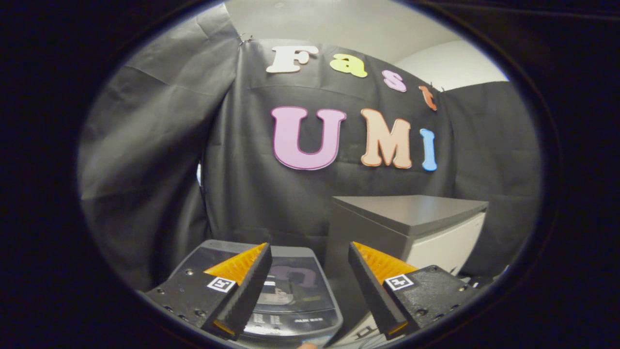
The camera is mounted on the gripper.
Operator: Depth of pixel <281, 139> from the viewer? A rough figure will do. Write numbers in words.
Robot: twenty-four inches
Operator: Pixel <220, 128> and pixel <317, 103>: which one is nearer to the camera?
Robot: pixel <220, 128>
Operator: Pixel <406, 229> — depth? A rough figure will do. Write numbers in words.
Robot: six inches
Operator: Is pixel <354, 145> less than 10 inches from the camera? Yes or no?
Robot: no
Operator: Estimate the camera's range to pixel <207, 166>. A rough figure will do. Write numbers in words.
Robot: twenty inches
